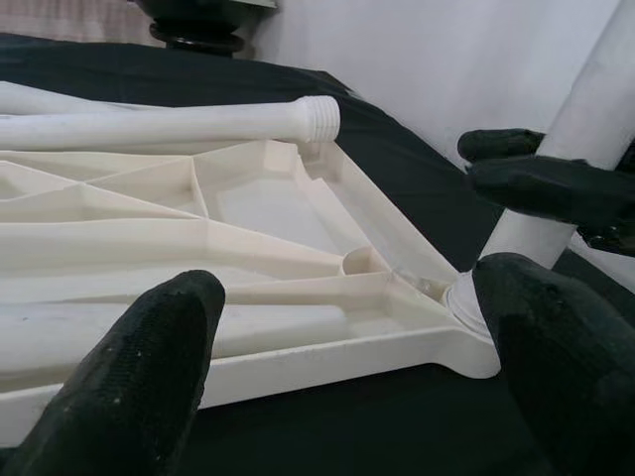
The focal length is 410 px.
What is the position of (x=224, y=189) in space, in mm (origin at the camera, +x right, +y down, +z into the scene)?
(-85, -45, 368)

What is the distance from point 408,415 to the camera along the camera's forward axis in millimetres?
222

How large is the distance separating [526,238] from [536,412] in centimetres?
16.4

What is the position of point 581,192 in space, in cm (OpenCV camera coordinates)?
(11.9, -2.1, 17.9)

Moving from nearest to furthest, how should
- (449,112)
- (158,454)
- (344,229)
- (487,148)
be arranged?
(158,454) < (487,148) < (344,229) < (449,112)

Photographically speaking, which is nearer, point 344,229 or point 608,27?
point 608,27

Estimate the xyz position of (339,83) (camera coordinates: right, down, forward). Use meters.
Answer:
(0.047, -0.335, 0.865)

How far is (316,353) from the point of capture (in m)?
0.205

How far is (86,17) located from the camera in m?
1.145

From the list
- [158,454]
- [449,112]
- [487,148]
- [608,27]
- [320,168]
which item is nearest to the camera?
[158,454]

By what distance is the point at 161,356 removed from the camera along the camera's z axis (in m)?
0.068

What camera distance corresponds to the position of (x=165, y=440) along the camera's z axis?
66 mm

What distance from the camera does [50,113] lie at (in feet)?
1.148

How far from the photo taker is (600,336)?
0.063 metres

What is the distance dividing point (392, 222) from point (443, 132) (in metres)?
0.384

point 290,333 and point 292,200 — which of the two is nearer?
point 290,333

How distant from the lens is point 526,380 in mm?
76

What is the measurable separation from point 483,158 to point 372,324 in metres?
0.125

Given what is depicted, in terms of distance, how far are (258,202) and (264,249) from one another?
0.324ft

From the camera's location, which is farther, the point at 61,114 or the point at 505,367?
the point at 61,114

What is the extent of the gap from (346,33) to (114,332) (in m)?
0.906

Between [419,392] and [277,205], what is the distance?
205mm

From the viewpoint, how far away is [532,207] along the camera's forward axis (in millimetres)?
189
